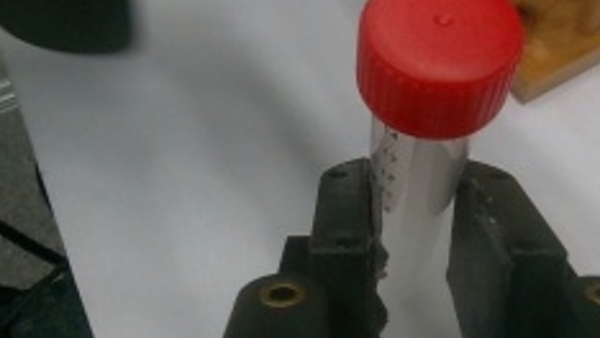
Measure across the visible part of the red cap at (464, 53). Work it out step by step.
Real span: about 1.6 cm
Endpoints: (360, 53), (521, 53)
Span in the image = 521 - 360 = 161 px
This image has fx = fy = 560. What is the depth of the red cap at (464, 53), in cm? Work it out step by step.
Distance from the camera = focal length * real span / span in the image = 560 * 1.6 / 161 = 5.6 cm
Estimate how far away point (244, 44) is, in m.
0.288
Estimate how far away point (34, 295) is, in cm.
29.2
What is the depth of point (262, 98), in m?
0.267
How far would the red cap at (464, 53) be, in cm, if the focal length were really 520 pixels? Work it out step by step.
Distance from the camera = focal length * real span / span in the image = 520 * 1.6 / 161 = 5.2 cm
